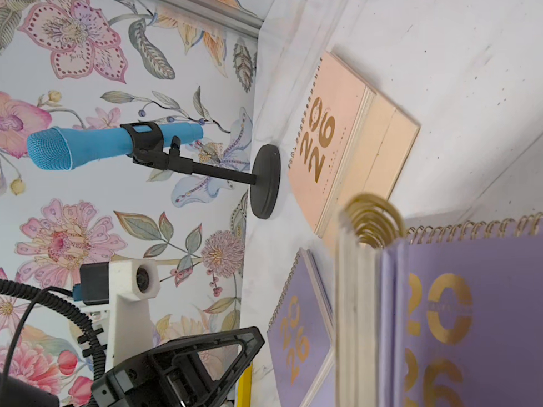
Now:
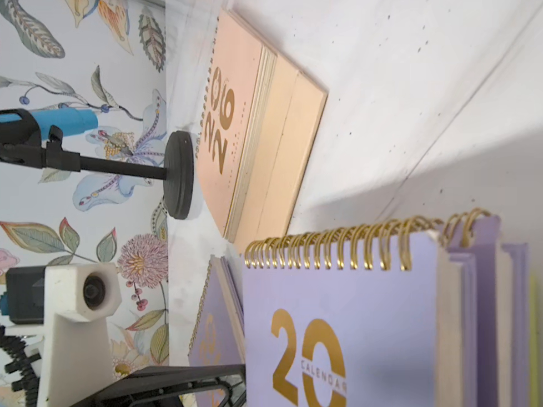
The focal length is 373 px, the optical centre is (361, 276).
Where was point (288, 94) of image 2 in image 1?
[385, 125]
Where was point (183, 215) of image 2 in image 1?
[266, 215]
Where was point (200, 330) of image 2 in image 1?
[282, 310]
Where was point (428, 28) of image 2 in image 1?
[507, 89]
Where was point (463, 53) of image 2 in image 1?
[532, 109]
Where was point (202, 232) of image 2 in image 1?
[286, 230]
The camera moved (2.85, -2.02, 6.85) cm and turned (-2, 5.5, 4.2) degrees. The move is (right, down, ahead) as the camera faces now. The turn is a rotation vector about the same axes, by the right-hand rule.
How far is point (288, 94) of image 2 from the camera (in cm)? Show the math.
Match in image 1: (385, 125)
Lens distortion: small, but non-square pixels can throw off triangulation
Estimated depth: about 24.0 cm
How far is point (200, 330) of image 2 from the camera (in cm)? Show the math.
Match in image 1: (282, 310)
Lens distortion: small
With the camera's turn undone = (282, 310) rotated by (2, -5.5, -4.2) degrees = (246, 305)
Shift in x = 246 - 200 = 46 px
Pixels from centre = 246 - 361 = -115 px
Depth = (focal length * move right - pixels from centre * move ahead) / shift = (373 * 2.85 - (-115) * 6.85) / 46 = (1063.05 - (-787.75)) / 46 = 1850.8 / 46 = 40.2 cm
